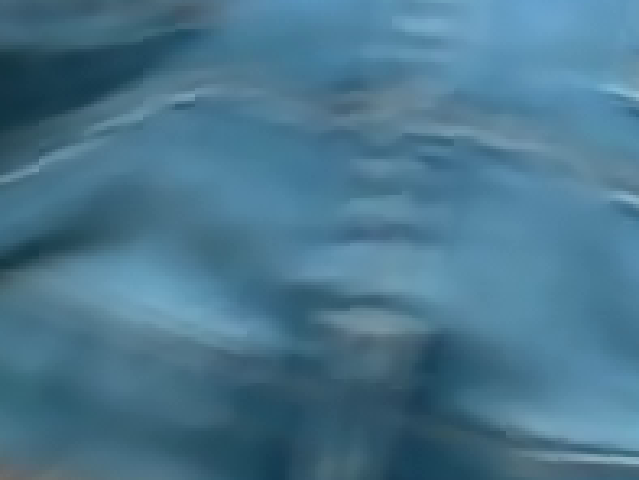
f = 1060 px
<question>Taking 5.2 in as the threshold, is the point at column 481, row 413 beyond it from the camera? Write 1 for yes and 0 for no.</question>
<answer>1</answer>
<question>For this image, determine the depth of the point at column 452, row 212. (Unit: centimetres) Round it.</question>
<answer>20 cm</answer>
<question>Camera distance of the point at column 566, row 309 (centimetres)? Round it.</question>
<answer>19 cm</answer>
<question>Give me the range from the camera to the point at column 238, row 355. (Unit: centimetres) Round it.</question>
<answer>20 cm</answer>
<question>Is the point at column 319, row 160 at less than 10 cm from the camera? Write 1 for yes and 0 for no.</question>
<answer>0</answer>
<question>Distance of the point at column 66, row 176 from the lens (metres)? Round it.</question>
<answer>0.21 m</answer>
